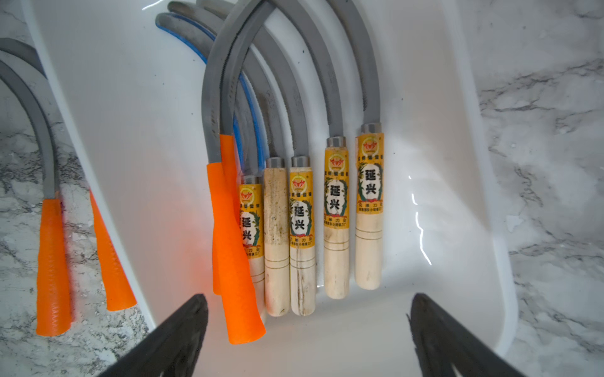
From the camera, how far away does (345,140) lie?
0.629 ft

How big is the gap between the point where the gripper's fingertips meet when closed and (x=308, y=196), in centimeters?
9.9

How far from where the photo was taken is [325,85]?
0.594ft

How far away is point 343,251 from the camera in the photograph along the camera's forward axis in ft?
0.611

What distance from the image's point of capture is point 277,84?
18.7 centimetres

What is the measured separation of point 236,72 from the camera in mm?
189

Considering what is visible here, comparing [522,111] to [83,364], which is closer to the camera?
[522,111]

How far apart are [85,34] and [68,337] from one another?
1.049ft

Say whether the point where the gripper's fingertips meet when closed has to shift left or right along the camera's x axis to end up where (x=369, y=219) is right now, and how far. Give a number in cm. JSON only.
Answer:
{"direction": "right", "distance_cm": 5.6}

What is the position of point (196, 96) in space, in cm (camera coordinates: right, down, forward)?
(-10.2, -8.1, 20.1)

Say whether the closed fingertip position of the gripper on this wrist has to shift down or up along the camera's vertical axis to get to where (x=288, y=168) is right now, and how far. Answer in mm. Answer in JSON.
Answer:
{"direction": "up", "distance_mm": 66}

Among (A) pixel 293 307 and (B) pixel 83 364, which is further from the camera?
(B) pixel 83 364

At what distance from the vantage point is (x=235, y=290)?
179mm

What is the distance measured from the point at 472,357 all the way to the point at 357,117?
0.538 feet

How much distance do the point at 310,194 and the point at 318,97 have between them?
8.1 cm

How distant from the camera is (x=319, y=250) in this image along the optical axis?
0.687 feet

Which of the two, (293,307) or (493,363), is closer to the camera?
(493,363)

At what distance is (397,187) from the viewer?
0.193 metres

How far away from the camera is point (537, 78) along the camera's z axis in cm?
17.9

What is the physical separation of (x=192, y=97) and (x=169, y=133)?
4.1 centimetres

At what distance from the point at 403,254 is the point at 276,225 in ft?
0.402

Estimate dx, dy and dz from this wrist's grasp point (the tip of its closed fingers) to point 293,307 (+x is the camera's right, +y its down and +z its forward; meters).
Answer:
(-0.010, 0.053, 0.100)

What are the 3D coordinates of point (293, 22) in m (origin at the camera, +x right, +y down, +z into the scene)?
(-0.009, -0.129, 0.178)

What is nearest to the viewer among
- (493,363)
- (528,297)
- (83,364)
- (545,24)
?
(493,363)

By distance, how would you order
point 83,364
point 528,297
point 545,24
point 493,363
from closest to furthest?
point 493,363, point 545,24, point 528,297, point 83,364

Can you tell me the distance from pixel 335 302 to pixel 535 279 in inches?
7.46

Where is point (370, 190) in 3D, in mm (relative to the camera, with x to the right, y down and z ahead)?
(57, 3, 177)
